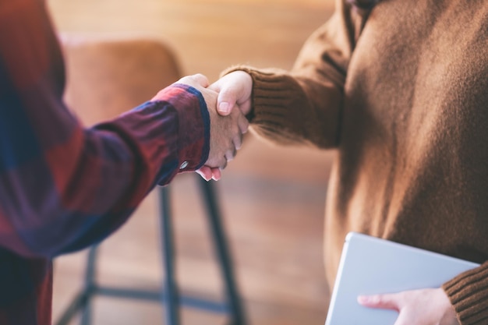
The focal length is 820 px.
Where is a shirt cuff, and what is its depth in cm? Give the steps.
Pixel: (190, 125)
Edges: (184, 84), (196, 169)
Size in pixels = √((196 - 184)² + (169 - 84)²) = 86 px
Physical size ≈ 9.5 cm
Distance from the camera = focal length × physical size / size in pixels = 820 × 9.5 / 86 = 90.6 cm
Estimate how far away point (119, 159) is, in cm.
78.0
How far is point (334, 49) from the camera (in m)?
1.117
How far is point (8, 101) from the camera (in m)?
0.706
